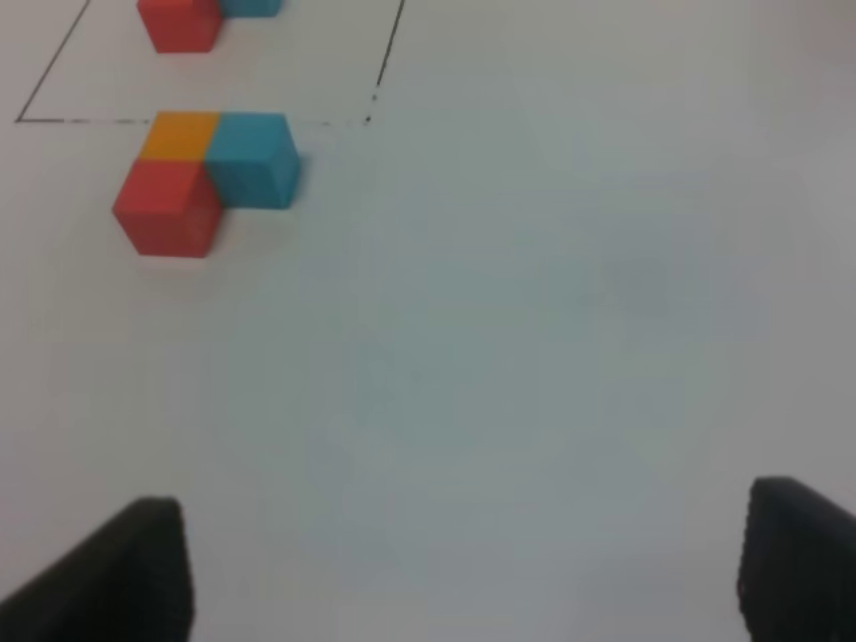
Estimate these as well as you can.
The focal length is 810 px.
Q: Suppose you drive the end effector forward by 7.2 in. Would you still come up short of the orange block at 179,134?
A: Yes
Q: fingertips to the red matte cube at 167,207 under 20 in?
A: Yes
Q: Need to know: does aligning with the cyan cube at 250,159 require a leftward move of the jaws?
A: Yes
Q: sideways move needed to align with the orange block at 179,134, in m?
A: Left 0.137 m
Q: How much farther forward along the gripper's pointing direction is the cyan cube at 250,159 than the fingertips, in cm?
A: 36.0 cm
